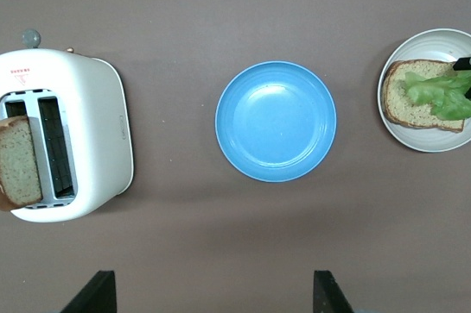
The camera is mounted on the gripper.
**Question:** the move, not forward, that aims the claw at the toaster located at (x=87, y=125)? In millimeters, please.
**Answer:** 180 to the left, 72 up

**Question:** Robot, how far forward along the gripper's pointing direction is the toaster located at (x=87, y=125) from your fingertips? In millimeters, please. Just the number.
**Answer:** 267

